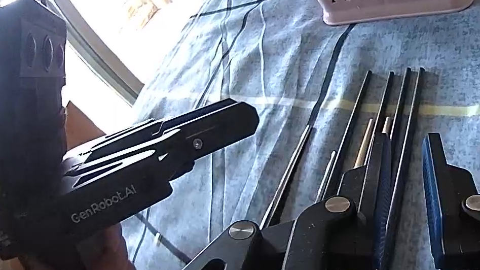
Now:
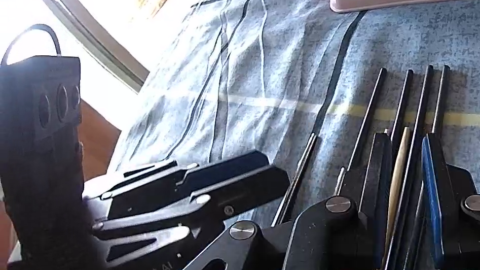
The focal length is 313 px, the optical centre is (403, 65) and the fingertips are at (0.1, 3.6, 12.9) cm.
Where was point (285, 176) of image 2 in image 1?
[282, 160]
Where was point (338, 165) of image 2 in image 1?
[330, 149]
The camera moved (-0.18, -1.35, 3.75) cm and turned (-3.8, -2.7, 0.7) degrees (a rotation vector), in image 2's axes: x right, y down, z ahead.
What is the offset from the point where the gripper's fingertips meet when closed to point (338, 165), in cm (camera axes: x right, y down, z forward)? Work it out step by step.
In image 1: (330, 149)
Lens distortion: small
Corrected for the turn = (330, 149) rotated by (3.8, 2.7, -0.7) degrees = (347, 127)
Shift in y = 127 - 165 = -38 px
Pixels from centre = 127 - 65 = 62 px
Depth = (focal length * move down - pixels from centre * move ahead) / shift = (313 * (-1.35) - 62 * 3.75) / (-38) = (-422.55 - 232.5) / (-38) = -655.05 / (-38) = 17.2 cm
Right of the camera ~ -3.7 cm
Down from the camera ~ 5.8 cm
From the fingertips = (right, down, depth) - fingertips = (-3.7, 5.8, 17.2) - (0.1, 3.6, 12.9) = (-3.8, 2.2, 4.3) cm
Between the fingers? no
